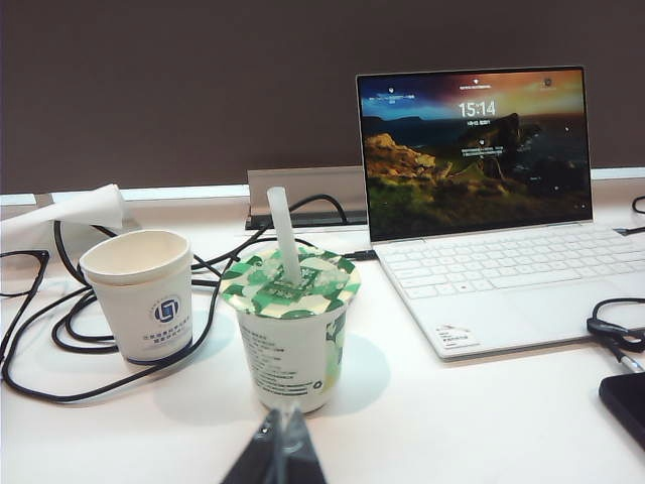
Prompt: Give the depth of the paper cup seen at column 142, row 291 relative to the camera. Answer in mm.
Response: approx. 319 mm

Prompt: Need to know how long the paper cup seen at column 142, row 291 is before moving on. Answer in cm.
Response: approx. 10.1 cm

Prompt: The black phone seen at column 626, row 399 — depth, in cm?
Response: approx. 30.8 cm

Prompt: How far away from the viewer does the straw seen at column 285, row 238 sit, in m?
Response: approx. 0.279 m

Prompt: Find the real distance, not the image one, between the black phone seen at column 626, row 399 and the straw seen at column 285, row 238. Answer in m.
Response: approx. 0.253 m

